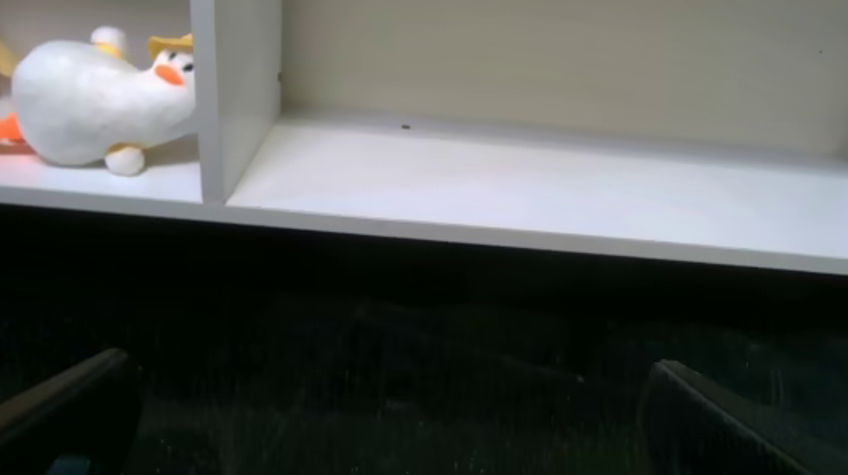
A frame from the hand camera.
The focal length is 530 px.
If a spotlight crossed the photo starting at the left edge, would it light the white plush duck before or after lighting the centre?
before
Want the white plush duck farther from the image centre? Push it from which side, right or left?
right
